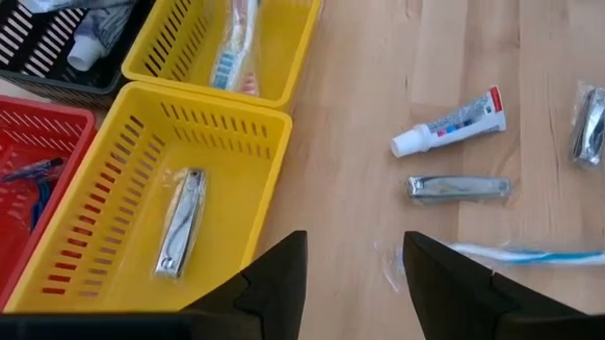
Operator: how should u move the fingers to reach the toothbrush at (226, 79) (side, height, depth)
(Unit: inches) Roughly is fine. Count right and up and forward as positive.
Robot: -3, +2, +6
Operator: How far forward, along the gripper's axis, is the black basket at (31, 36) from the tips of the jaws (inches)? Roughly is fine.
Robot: 7
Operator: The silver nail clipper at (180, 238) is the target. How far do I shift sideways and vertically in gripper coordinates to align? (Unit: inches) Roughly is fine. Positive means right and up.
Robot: -4, -2
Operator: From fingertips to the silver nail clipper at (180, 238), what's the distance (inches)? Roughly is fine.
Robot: 6
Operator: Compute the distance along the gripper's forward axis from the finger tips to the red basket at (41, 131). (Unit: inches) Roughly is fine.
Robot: 5
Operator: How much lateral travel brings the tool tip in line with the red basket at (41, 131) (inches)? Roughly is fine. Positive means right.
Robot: -8
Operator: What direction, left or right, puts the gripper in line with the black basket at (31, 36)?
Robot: left
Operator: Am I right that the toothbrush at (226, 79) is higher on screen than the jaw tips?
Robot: yes
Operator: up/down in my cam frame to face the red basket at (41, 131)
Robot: up
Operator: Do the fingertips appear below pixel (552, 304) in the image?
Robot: no
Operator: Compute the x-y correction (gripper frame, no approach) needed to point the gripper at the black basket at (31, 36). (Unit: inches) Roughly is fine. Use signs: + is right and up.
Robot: -9, +3
